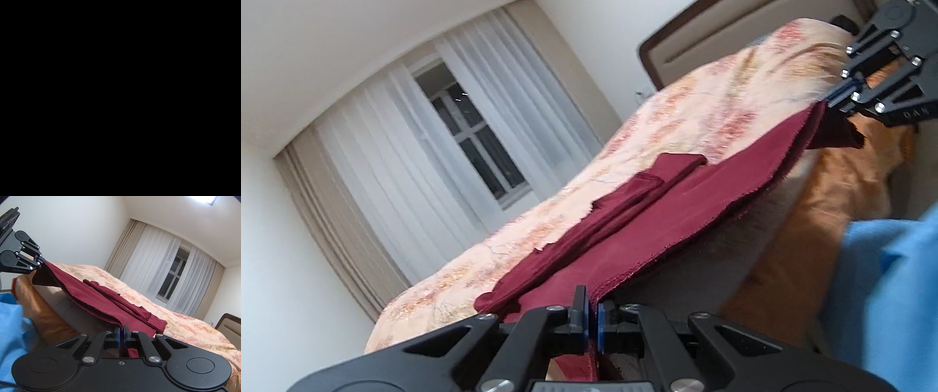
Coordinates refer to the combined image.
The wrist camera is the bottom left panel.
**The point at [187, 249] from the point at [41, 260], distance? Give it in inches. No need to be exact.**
136 in

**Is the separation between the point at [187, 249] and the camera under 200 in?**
yep

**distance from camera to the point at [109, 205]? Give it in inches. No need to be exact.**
71 in

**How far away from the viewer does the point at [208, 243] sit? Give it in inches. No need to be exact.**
79 in

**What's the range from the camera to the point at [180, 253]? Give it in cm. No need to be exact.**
292 cm

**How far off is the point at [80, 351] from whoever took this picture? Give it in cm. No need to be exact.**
7 cm

